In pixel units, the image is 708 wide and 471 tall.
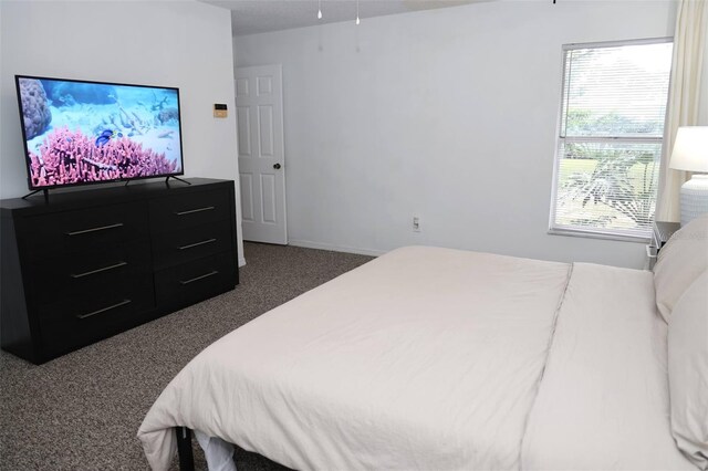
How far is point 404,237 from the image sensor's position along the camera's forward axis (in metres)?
5.06

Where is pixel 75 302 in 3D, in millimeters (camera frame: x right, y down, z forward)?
(-1654, 398, 2988)

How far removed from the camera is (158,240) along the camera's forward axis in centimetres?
348

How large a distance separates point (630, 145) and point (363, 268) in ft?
8.79

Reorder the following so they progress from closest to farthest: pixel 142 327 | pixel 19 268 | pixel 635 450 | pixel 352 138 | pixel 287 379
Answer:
pixel 635 450 → pixel 287 379 → pixel 19 268 → pixel 142 327 → pixel 352 138

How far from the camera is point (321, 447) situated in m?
1.44

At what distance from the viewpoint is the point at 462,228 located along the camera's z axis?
474 cm

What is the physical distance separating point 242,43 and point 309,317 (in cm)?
450

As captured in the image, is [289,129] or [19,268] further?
[289,129]

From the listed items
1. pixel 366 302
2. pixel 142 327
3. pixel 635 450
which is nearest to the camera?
pixel 635 450

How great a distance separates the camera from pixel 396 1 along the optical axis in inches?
167

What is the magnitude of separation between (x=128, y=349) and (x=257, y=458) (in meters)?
1.42

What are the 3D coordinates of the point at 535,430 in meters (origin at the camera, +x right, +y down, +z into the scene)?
(0.44, 0.48, 1.23)

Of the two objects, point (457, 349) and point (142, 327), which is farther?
point (142, 327)

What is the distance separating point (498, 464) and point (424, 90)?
3.97 meters

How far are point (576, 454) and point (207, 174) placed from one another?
3865mm

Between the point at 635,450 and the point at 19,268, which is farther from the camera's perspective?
the point at 19,268

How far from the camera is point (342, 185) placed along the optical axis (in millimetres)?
5305

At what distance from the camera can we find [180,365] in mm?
2850

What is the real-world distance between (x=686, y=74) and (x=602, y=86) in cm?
59

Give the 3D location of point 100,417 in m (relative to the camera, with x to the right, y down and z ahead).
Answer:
(-1.18, 0.85, 2.34)

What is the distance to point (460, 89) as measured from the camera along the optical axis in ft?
14.8

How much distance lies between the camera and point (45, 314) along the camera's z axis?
284cm
